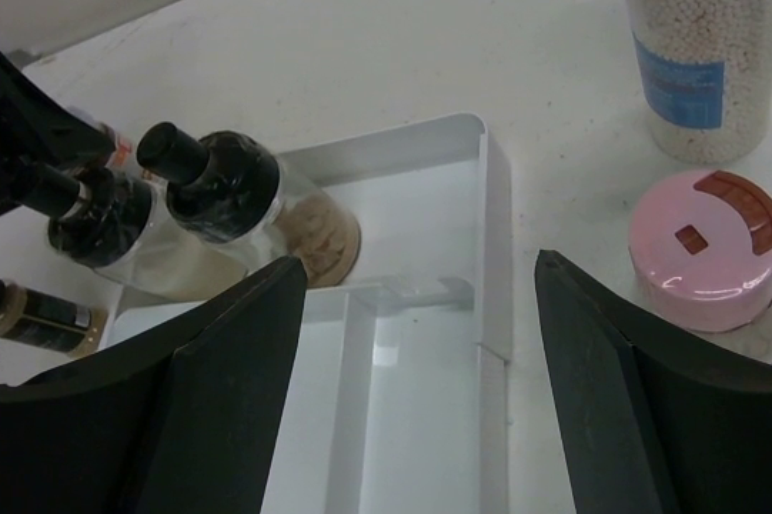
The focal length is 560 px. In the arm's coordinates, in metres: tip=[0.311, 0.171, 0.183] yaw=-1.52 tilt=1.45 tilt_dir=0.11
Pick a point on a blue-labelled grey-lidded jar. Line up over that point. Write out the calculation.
Blue-labelled grey-lidded jar: pixel (705, 17)
Going straight down, the gripper lands at: (569, 391)
Offset right in the picture ~ 0.093 m
Offset up in the picture ~ 0.101 m
Picture right, in the arm's axes = (cos(yaw), sin(yaw)) = (cos(-1.52), sin(-1.52)) = (0.051, -0.999)
Picture up, in the arm's axes = (-sin(yaw), cos(yaw)) = (0.999, 0.051)
Move = offset right * picture right + offset up * picture up = 0.093 * (0.051, -0.999) + 0.101 * (0.999, 0.051) = (0.106, -0.088) m
Target = tip + move = (0.311, 0.171) + (0.106, -0.088) = (0.417, 0.083) m
Length of the move = sqrt(0.106**2 + (-0.088)**2) = 0.138 m
Lined up already (within 0.02 m)? 0.138 >= 0.02, so no
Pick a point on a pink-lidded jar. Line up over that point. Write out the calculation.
Pink-lidded jar: pixel (707, 253)
Going straight down, the gripper lands at: (569, 391)
Offset right in the picture ~ 0.072 m
Offset up in the picture ~ 0.013 m
Picture right, in the arm's axes = (cos(yaw), sin(yaw)) = (cos(-1.52), sin(-1.52)) = (0.051, -0.999)
Picture up, in the arm's axes = (-sin(yaw), cos(yaw)) = (0.999, 0.051)
Move = offset right * picture right + offset up * picture up = 0.072 * (0.051, -0.999) + 0.013 * (0.999, 0.051) = (0.017, -0.071) m
Target = tip + move = (0.311, 0.171) + (0.017, -0.071) = (0.328, 0.100) m
Length of the move = sqrt(0.017**2 + (-0.071)**2) = 0.073 m
Lined up already (within 0.02 m)? 0.073 >= 0.02, so no
